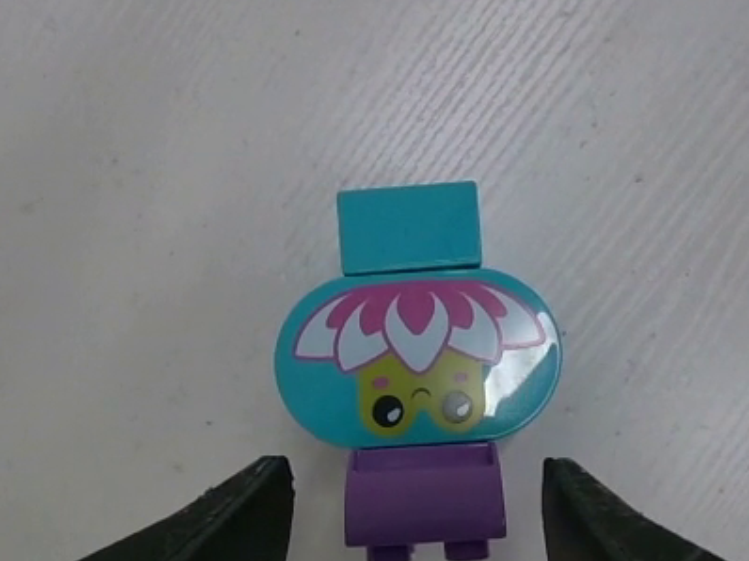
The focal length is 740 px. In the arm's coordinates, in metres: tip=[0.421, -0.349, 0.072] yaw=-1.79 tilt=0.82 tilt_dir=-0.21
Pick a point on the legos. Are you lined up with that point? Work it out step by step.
Legos: pixel (420, 360)
Spot straight below the gripper: (411, 473)
Offset right in the picture ≈ 0.002 m
Offset up in the picture ≈ 0.023 m
Picture right, in the arm's axes = (cos(yaw), sin(yaw)) = (cos(-1.79), sin(-1.79)) = (-0.217, -0.976)
Picture up, in the arm's axes = (-sin(yaw), cos(yaw)) = (0.976, -0.217)
Move = offset right × picture right + offset up × picture up = 0.002 × (-0.217, -0.976) + 0.023 × (0.976, -0.217) = (0.022, -0.007) m
Target = tip + move = (0.421, -0.349) + (0.022, -0.007) = (0.443, -0.356) m
Distance to move = √(0.022² + (-0.007)²) = 0.023 m
Lined up (within 0.02 m)? 0.023 ≥ 0.02, so no
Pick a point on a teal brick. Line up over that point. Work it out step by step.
Teal brick: pixel (409, 228)
Spot straight below the gripper: (411, 473)
Offset right in the picture ≈ -0.001 m
Offset up in the picture ≈ 0.052 m
Picture right, in the arm's axes = (cos(yaw), sin(yaw)) = (cos(-1.79), sin(-1.79)) = (-0.217, -0.976)
Picture up, in the arm's axes = (-sin(yaw), cos(yaw)) = (0.976, -0.217)
Move = offset right × picture right + offset up × picture up = -0.001 × (-0.217, -0.976) + 0.052 × (0.976, -0.217) = (0.051, -0.010) m
Target = tip + move = (0.421, -0.349) + (0.051, -0.010) = (0.472, -0.359) m
Distance to move = √(0.051² + (-0.010)²) = 0.052 m
Already lined up (within 0.02 m)? 0.052 ≥ 0.02, so no
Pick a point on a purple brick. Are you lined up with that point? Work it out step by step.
Purple brick: pixel (424, 505)
Spot straight below the gripper: (411, 473)
Offset right in the picture ≈ 0.003 m
Offset up in the picture ≈ -0.005 m
Picture right, in the arm's axes = (cos(yaw), sin(yaw)) = (cos(-1.79), sin(-1.79)) = (-0.217, -0.976)
Picture up, in the arm's axes = (-sin(yaw), cos(yaw)) = (0.976, -0.217)
Move = offset right × picture right + offset up × picture up = 0.003 × (-0.217, -0.976) + (-0.005) × (0.976, -0.217) = (-0.006, -0.002) m
Target = tip + move = (0.421, -0.349) + (-0.006, -0.002) = (0.415, -0.351) m
Distance to move = √((-0.006)² + (-0.002)²) = 0.006 m
Lined up (within 0.02 m)? 0.006 < 0.02, so yes
